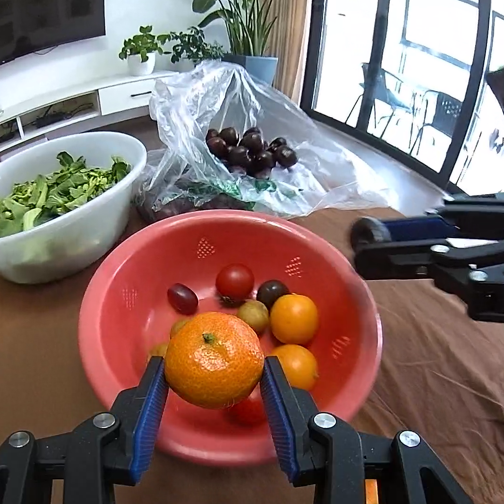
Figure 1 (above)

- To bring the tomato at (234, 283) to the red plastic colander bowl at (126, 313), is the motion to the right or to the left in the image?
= left
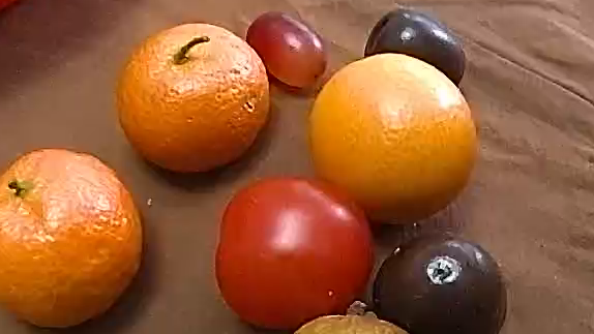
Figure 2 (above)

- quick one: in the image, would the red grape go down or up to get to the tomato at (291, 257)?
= down
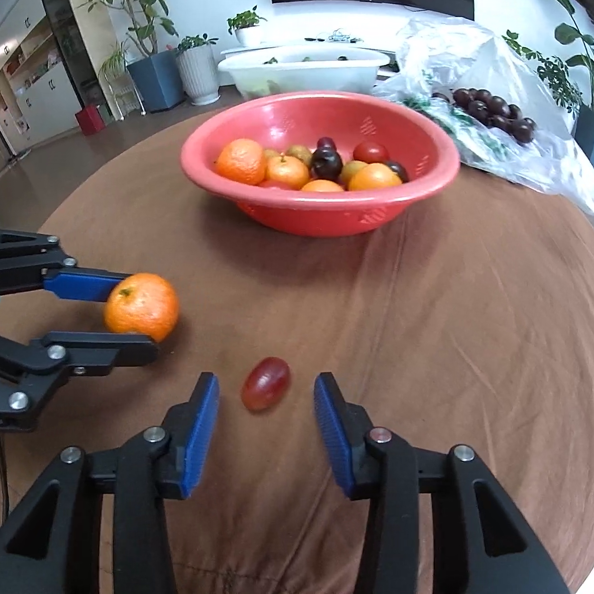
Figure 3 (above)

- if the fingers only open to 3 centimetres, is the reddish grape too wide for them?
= nope
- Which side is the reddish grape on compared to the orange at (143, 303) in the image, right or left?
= right
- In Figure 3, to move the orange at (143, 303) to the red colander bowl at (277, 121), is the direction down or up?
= up
